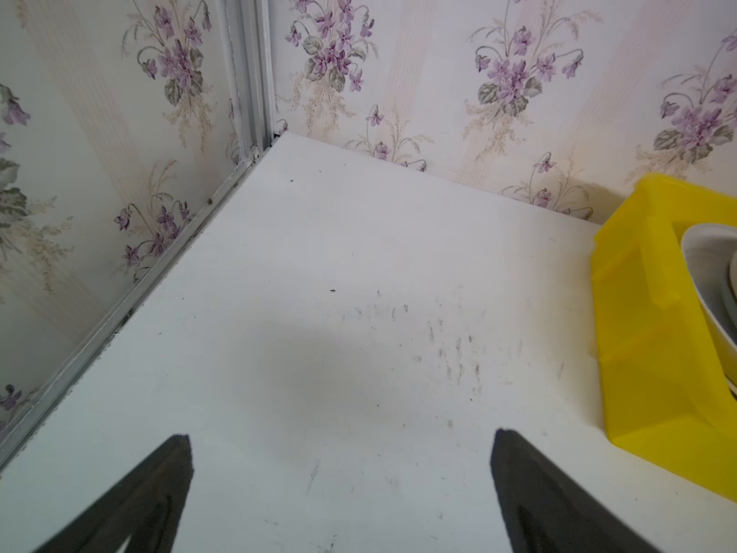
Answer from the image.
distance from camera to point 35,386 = 24 cm
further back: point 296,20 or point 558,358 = point 296,20
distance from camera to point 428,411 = 25 cm
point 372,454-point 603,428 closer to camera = point 372,454
